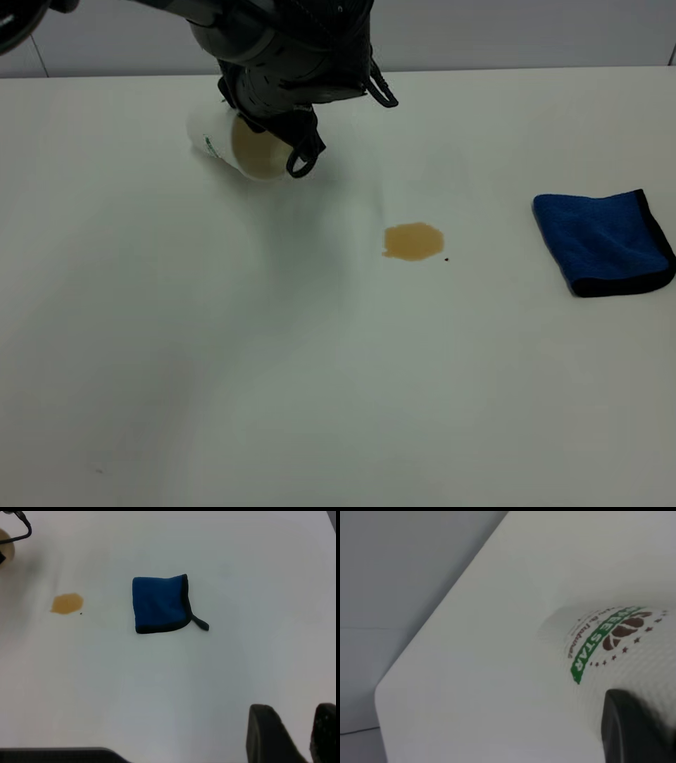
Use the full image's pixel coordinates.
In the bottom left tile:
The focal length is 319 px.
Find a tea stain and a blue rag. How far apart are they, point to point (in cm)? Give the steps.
Tea stain: at (66, 603), depth ≈ 61.0 cm
Blue rag: at (157, 604), depth ≈ 58.3 cm
Offset across the image ≈ 17.4 cm
Depth offset = 61.0 - 58.3 = 2.7 cm
Total distance = √(offset across the image² + depth offset²) = √(17.4² + 2.7²) = 17.6 cm
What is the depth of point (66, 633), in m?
0.573
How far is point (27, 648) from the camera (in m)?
0.561
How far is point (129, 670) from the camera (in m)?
0.527
